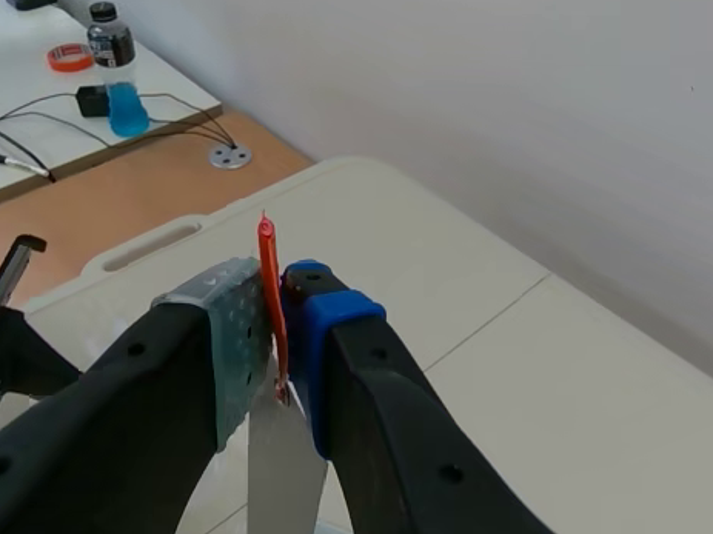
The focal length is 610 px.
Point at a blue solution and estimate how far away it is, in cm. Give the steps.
Location: (128, 114)
Edge pixels: (126, 83), (130, 135)
Apparent span = √((130 − 126)² + (135 − 83)²) = 52 px
Physical span ≈ 9.0 cm
Depth = focal length × physical span / apparent span = 610 × 9.0 / 52 = 105.6 cm
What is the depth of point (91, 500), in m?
0.071
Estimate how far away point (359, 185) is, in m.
0.656
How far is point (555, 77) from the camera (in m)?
0.631
